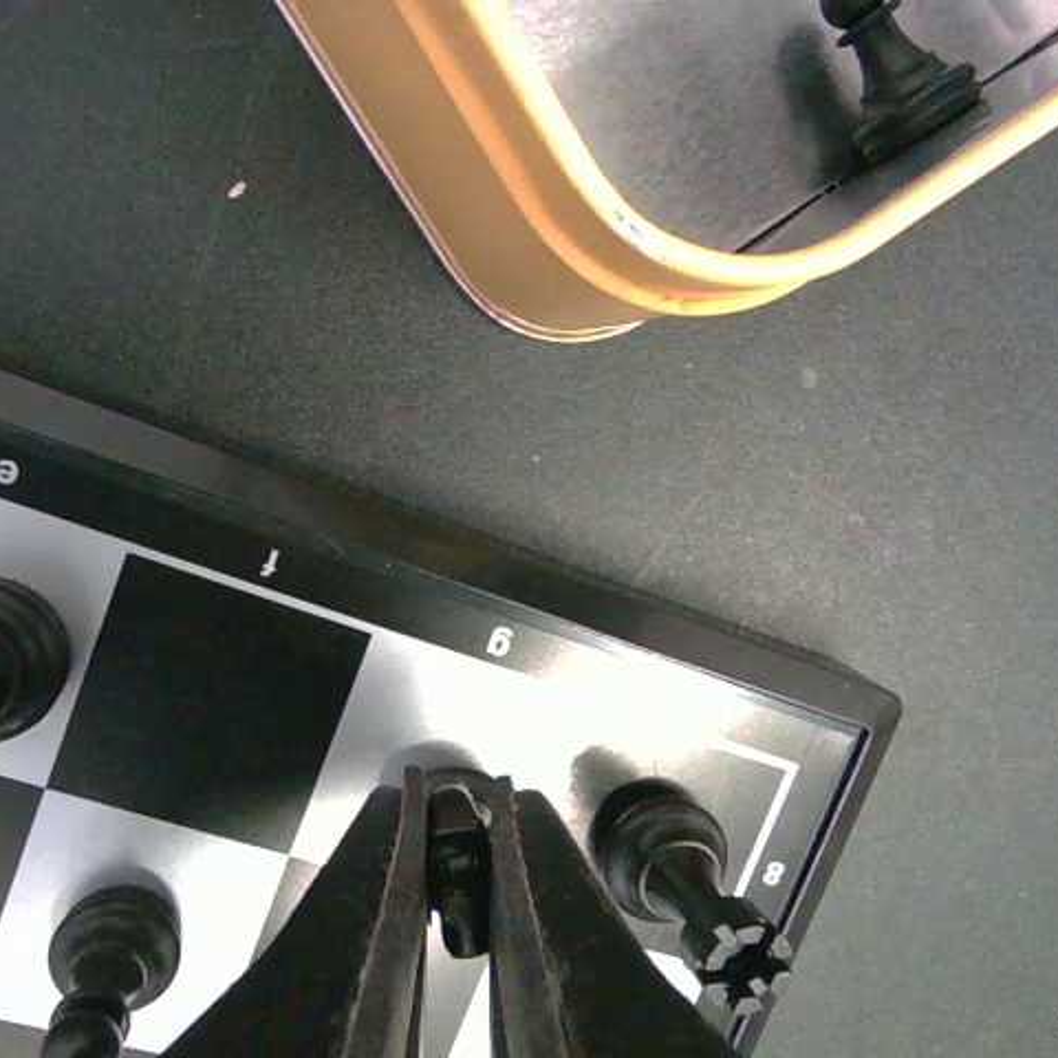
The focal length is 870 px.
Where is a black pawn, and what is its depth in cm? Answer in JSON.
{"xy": [113, 957], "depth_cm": 10.2}
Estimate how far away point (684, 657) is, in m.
0.117
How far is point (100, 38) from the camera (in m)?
0.109
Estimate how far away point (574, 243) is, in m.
0.075
